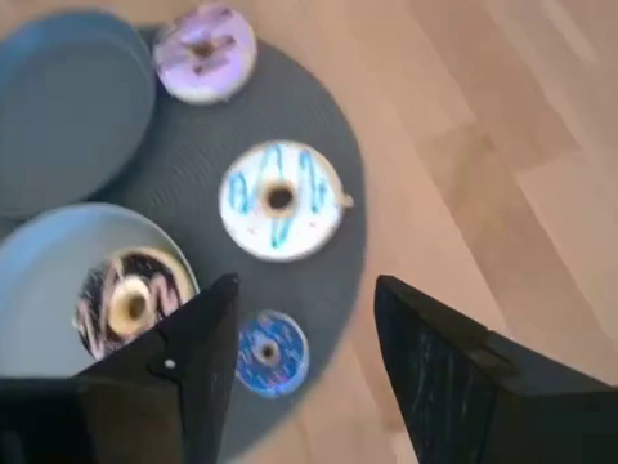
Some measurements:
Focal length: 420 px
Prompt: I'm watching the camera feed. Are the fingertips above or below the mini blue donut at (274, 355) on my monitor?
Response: above

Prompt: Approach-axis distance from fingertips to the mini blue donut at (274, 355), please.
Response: about 12.0 cm

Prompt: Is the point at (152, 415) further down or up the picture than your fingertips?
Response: down

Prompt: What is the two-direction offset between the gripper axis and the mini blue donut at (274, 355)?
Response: 1.0 cm to the left; 10.6 cm down

